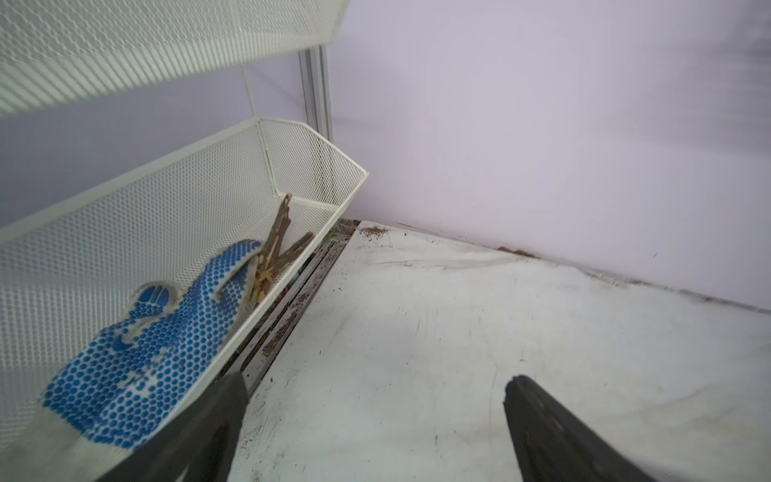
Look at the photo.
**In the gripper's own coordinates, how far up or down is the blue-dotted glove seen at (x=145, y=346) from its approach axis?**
69 mm down

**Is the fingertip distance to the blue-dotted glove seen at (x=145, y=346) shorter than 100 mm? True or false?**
false

